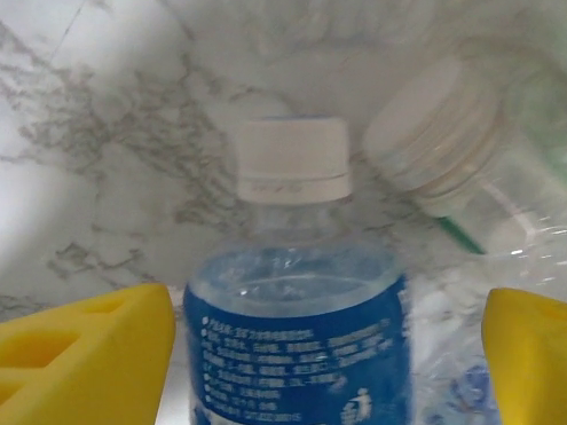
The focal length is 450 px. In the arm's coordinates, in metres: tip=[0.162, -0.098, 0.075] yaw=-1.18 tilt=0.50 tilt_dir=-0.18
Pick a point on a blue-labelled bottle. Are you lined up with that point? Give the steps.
Blue-labelled bottle: at (294, 343)
Spot straight below the gripper: (320, 297)
Error right in the picture ≈ -0.007 m
Error up in the picture ≈ -0.009 m
Picture right, in the arm's axes = (cos(yaw), sin(yaw)) = (cos(-1.18), sin(-1.18)) = (0.381, -0.925)
Picture up, in the arm's axes = (-sin(yaw), cos(yaw)) = (0.925, 0.381)
Move = error right * picture right + error up * picture up = -0.007 * (0.381, -0.925) + (-0.009) * (0.925, 0.381) = (-0.011, 0.003) m
Target = tip + move = (0.162, -0.098) + (-0.011, 0.003) = (0.151, -0.095) m
Distance to move = sqrt((-0.011)^2 + 0.003^2) = 0.011 m
Lined up (within 0.02 m)? 0.011 < 0.02, so yes
